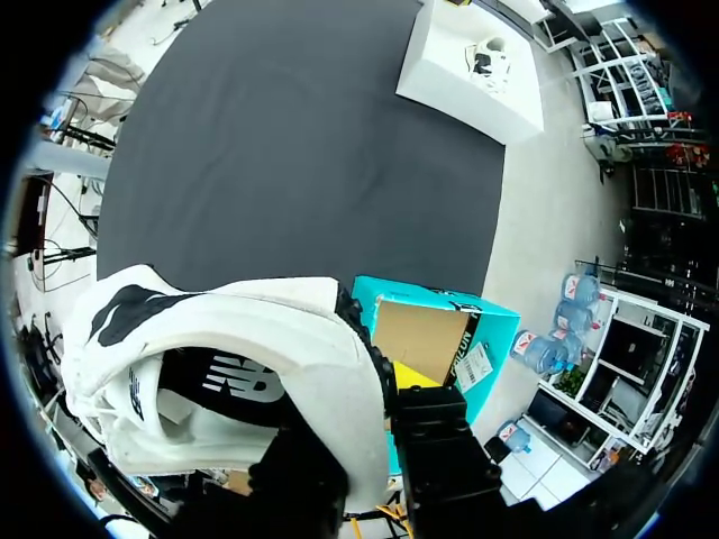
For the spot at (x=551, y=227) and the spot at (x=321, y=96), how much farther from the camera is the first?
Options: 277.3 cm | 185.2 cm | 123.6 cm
123.6 cm
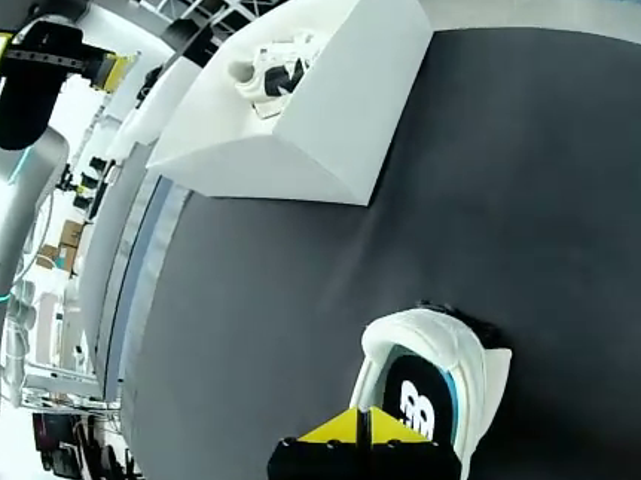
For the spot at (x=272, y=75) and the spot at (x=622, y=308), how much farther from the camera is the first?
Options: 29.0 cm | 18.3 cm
29.0 cm
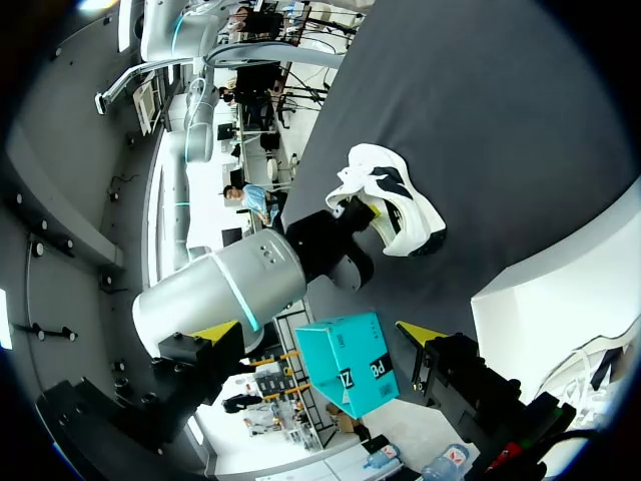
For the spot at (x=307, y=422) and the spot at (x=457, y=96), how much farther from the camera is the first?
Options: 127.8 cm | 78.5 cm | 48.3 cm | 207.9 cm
207.9 cm
